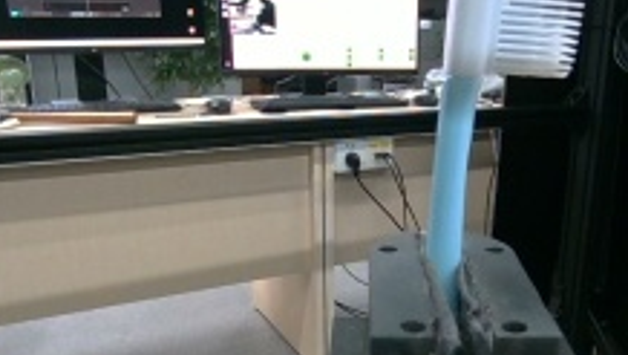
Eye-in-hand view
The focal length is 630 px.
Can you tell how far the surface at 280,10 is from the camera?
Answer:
approximately 1.88 m
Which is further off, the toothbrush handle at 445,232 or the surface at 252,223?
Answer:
the surface at 252,223
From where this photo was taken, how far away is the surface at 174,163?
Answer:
approximately 1.52 m
